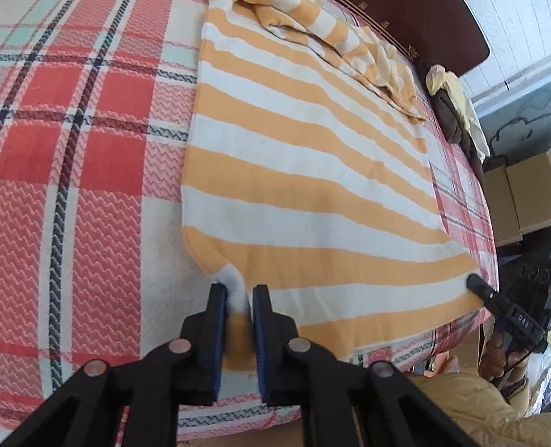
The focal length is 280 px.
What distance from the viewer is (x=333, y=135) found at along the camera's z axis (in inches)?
9.04

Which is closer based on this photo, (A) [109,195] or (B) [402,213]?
(A) [109,195]

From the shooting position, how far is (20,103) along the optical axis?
0.097m

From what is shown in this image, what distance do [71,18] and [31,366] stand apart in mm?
239

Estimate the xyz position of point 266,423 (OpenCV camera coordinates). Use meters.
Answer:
(-0.001, 0.133, 0.148)

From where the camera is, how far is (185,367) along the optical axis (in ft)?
0.237

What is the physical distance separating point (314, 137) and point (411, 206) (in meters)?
0.158

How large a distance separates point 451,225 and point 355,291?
293 millimetres

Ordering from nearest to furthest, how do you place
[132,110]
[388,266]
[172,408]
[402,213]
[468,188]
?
[172,408] → [132,110] → [388,266] → [402,213] → [468,188]

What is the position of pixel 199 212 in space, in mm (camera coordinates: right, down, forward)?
(-41, -6, 143)

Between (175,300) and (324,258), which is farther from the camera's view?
(324,258)

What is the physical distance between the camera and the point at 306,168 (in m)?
0.199

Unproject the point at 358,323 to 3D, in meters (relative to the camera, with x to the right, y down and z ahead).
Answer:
(0.064, 0.075, 0.193)

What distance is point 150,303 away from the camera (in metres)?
0.120

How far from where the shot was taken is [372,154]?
0.270 m

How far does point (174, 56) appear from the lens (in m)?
0.166

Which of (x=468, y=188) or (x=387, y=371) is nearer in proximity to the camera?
(x=387, y=371)

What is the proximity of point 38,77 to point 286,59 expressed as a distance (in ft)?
0.695

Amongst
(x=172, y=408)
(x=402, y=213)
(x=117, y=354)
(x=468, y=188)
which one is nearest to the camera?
(x=172, y=408)

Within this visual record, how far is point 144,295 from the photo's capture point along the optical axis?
120 millimetres

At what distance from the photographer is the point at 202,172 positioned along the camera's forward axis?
151 mm

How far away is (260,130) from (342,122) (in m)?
0.106

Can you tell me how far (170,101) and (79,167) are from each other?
0.237 feet
